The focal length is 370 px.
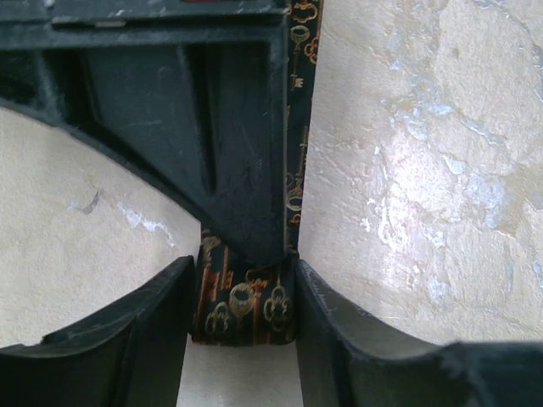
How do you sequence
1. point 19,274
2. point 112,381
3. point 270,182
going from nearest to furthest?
point 112,381, point 270,182, point 19,274

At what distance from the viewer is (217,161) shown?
0.101m

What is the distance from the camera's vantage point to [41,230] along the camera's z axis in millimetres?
154

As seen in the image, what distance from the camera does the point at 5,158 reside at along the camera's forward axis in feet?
0.515

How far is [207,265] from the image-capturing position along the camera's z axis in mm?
127

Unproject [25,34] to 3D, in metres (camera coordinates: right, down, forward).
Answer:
(-0.054, -0.037, 0.078)

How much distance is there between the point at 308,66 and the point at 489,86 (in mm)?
82

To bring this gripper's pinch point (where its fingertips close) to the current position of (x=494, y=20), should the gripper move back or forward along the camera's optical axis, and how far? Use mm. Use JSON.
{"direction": "forward", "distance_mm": 19}

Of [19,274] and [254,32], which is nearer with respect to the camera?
[254,32]

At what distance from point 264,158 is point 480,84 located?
0.122 metres

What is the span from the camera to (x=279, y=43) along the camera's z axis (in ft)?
0.249

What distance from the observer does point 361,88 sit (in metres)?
0.163

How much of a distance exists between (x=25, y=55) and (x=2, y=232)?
0.101 metres

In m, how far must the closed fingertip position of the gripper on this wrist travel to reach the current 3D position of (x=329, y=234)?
0.039

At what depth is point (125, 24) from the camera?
7.6 centimetres

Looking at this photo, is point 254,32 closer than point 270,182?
Yes

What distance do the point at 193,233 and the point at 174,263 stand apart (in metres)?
0.023

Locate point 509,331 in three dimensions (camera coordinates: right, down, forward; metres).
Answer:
(0.099, 0.053, 0.154)

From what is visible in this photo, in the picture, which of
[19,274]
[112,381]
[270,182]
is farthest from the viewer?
[19,274]

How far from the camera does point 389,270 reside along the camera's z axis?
155 millimetres

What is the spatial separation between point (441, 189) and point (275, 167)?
9.4cm

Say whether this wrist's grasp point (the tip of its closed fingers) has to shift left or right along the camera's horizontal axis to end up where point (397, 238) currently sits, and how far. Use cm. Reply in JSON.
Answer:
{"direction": "right", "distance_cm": 6.5}

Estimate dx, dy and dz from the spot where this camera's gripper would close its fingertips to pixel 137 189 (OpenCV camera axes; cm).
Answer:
(-4.6, -3.1, 0.9)

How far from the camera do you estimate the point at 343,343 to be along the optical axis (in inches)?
2.75

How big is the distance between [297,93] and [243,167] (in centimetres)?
6.6

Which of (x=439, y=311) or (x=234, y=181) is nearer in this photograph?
(x=234, y=181)

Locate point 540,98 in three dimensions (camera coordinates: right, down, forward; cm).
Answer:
(11.8, -4.6, 16.3)
